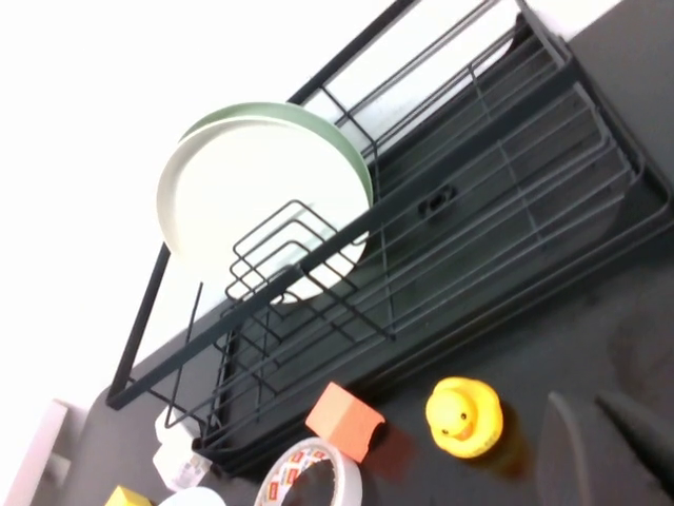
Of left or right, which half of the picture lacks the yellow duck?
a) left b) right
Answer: a
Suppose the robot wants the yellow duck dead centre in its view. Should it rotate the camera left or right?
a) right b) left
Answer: a
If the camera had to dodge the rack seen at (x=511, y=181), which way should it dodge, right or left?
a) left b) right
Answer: a
